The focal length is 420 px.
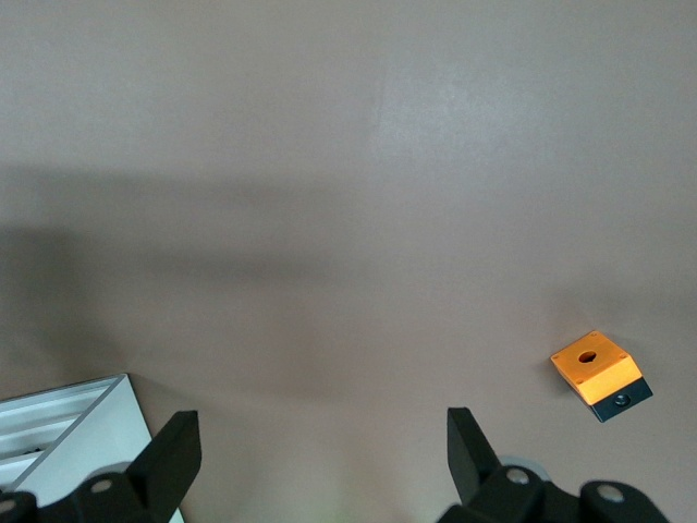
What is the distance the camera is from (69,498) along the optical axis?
0.100m

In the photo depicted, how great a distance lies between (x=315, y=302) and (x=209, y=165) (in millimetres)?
217

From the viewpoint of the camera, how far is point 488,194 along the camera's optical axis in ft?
1.703

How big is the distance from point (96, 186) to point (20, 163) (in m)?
0.094

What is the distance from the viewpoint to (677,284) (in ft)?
1.793

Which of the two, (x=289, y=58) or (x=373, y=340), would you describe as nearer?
(x=289, y=58)

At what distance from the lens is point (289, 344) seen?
1.880 feet

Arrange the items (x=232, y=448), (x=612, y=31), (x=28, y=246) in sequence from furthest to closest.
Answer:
1. (x=232, y=448)
2. (x=28, y=246)
3. (x=612, y=31)

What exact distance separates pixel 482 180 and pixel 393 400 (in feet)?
1.057

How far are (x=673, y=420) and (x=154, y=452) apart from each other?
728mm

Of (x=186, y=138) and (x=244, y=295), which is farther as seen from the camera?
(x=244, y=295)

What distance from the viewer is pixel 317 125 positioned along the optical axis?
0.499 meters

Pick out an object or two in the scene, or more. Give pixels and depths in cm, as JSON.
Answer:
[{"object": "orange block", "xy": [599, 374], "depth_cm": 49.9}]

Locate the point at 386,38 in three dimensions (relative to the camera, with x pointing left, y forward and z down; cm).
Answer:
(-4.0, 47.3, -25.4)

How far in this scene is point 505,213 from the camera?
525mm

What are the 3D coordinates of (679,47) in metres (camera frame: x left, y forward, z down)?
(-0.371, 0.473, -0.244)

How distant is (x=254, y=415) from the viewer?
23.69 inches

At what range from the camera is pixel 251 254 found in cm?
54.1
